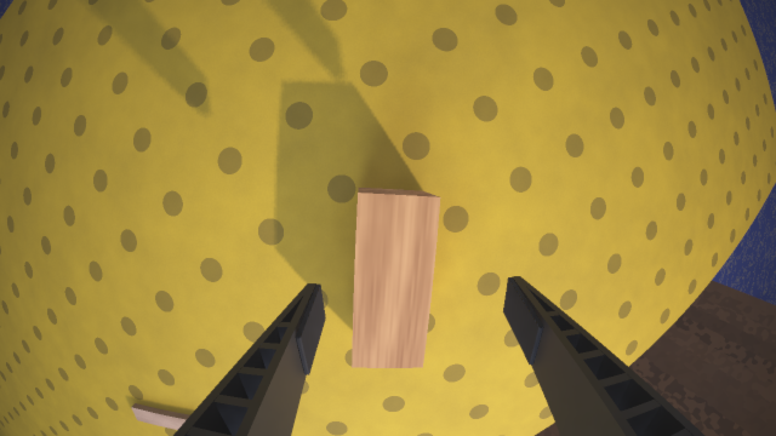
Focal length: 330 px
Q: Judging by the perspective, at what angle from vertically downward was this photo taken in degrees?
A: about 10°
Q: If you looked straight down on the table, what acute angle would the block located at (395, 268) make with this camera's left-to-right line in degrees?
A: about 87°
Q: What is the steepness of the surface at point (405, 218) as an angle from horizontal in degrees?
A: about 0°
